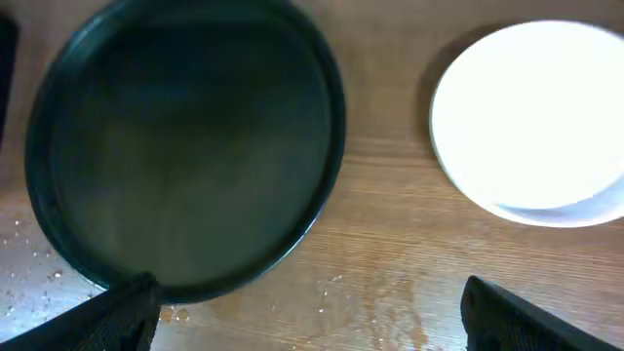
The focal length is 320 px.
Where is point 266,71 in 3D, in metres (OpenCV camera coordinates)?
(-0.047, -0.113, 0.348)

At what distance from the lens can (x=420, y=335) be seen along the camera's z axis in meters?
0.28

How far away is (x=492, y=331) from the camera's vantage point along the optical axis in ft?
0.26

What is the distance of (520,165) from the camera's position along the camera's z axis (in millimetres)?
291

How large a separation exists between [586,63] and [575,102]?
3.9 centimetres

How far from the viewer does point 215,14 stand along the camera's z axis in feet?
1.22

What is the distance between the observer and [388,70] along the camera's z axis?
12.93 inches

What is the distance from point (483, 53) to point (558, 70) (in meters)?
0.07

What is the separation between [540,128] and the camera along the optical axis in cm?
29.4

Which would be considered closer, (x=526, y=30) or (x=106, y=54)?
(x=526, y=30)

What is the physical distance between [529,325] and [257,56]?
0.35 m

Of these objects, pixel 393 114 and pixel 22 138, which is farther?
pixel 22 138

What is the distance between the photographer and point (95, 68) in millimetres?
384

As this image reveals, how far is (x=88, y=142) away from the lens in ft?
1.21

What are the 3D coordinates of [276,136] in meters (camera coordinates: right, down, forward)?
(-0.034, -0.040, 0.333)

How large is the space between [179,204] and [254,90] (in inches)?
5.79

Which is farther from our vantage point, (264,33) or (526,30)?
(264,33)

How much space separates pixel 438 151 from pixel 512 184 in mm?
74

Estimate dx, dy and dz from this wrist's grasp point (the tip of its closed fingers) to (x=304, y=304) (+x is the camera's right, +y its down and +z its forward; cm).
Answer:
(-0.4, 8.9, 20.5)

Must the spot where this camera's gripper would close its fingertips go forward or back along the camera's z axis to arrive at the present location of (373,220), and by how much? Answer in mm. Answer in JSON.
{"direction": "forward", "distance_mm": 209}

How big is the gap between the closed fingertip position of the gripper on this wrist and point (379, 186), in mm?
225

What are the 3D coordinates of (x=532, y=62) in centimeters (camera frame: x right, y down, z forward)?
(21.7, -10.8, 30.3)

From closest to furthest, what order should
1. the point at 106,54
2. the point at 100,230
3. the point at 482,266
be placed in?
the point at 482,266, the point at 100,230, the point at 106,54

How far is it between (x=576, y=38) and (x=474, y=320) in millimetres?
330

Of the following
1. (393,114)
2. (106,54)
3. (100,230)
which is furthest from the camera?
(106,54)

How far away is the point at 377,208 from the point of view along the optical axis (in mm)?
305

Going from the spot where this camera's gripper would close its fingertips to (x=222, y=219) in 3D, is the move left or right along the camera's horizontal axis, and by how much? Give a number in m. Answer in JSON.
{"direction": "left", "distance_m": 0.089}
